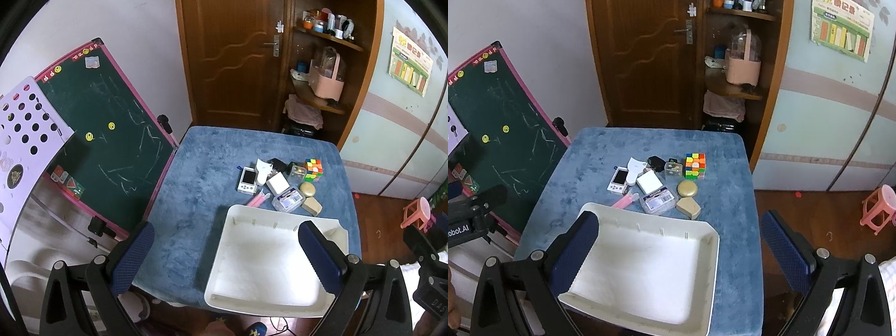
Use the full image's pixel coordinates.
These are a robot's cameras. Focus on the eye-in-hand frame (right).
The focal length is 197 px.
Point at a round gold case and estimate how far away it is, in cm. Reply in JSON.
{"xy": [687, 187], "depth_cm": 52.4}
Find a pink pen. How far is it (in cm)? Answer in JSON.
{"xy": [625, 200], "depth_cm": 48.9}
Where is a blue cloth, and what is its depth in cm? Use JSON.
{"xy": [582, 160], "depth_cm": 62.4}
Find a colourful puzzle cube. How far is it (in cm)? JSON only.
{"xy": [695, 165], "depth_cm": 53.3}
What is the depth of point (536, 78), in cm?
80.5
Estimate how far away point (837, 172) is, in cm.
109.1
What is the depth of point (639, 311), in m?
0.303
